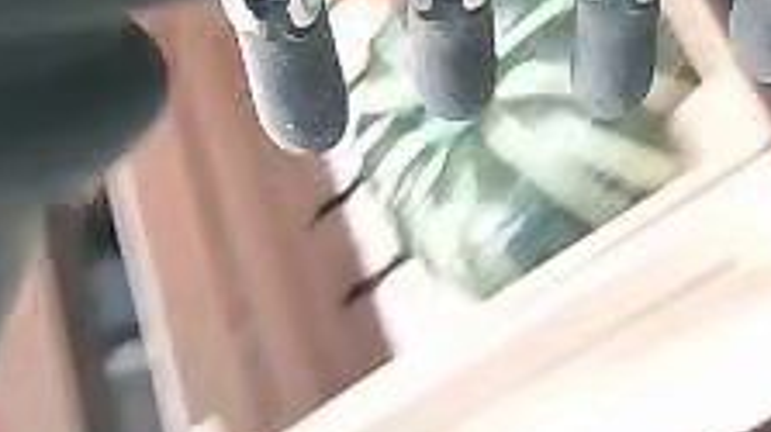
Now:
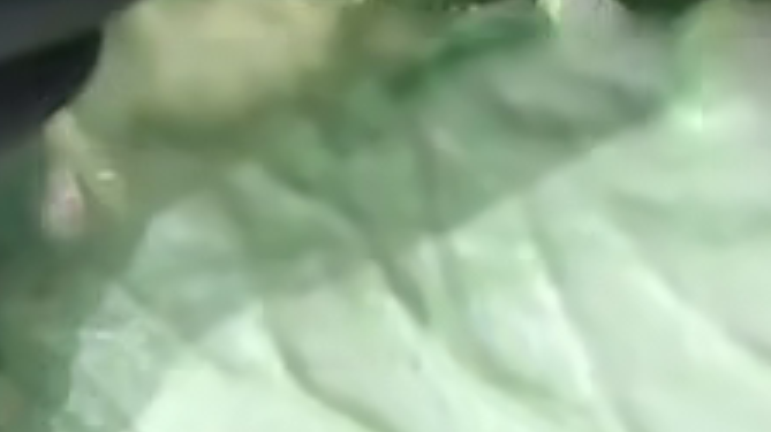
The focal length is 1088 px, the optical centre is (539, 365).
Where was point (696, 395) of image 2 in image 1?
out of view
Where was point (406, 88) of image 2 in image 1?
out of view
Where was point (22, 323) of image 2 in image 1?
out of view
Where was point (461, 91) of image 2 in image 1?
out of view
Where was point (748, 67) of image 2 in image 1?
out of view
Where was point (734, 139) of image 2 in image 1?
out of view
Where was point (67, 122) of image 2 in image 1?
out of view
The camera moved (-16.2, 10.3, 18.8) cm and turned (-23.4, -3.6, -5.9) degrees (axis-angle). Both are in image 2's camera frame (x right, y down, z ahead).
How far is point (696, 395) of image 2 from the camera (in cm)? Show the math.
Match in image 1: out of view, so can't triangulate
Depth ≈ 7.0 cm
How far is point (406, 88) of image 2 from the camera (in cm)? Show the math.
Match in image 1: out of view, so can't triangulate
Depth ≈ 7.1 cm
